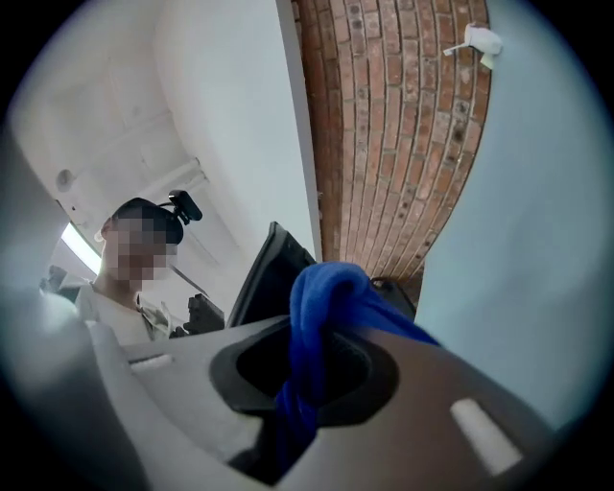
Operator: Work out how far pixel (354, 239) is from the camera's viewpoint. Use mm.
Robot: Approximately 938 mm.
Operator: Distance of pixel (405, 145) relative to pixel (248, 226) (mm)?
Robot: 1525 mm
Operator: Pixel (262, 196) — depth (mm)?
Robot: Looks like 977 mm.
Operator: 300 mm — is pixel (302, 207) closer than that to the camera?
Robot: No.
